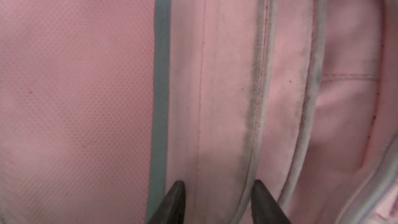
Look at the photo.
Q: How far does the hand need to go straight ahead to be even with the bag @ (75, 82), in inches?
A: 0.8 inches
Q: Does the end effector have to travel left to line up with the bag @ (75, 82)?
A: Yes
